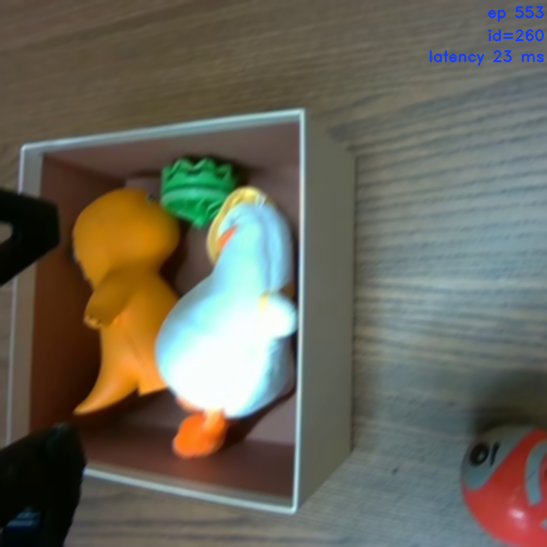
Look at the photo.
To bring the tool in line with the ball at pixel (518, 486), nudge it right.
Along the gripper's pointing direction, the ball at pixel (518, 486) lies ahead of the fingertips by 9.1 cm.
